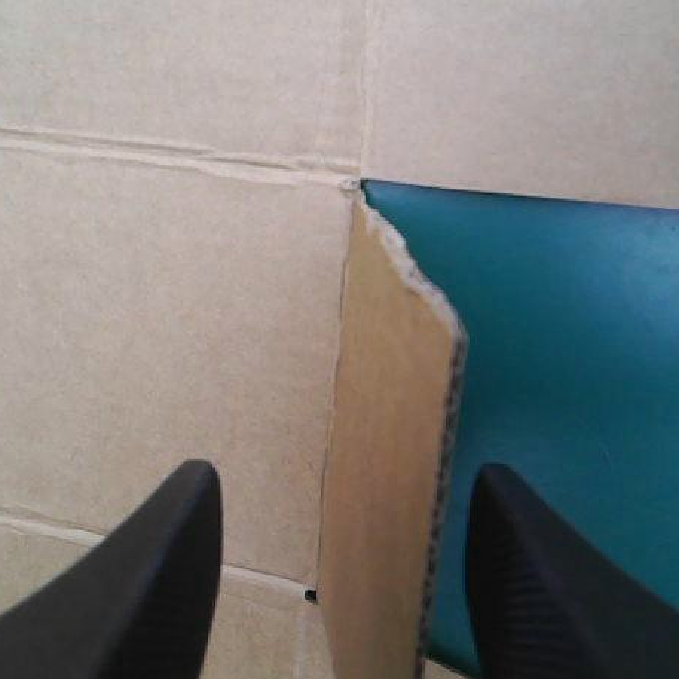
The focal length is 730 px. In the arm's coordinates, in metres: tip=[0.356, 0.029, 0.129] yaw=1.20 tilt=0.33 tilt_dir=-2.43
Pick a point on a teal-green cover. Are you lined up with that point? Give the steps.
Teal-green cover: pixel (639, 378)
Where the gripper would land: (403, 419)
Gap right in the picture: about 0.049 m
Gap up in the picture: about 0.015 m
Picture right, in the arm's axes = (cos(yaw), sin(yaw)) = (cos(1.20), sin(1.20)) = (0.362, 0.932)
Picture up, in the arm's axes = (-sin(yaw), cos(yaw)) = (-0.932, 0.362)
Move = gap right * picture right + gap up * picture up = 0.049 * (0.362, 0.932) + 0.015 * (-0.932, 0.362) = (0.004, 0.051) m
Target = tip + move = (0.356, 0.029) + (0.004, 0.051) = (0.360, 0.080) m
Distance to move = sqrt(0.004^2 + 0.051^2) = 0.051 m
Lined up (within 0.02 m)? 0.051 >= 0.02, so no
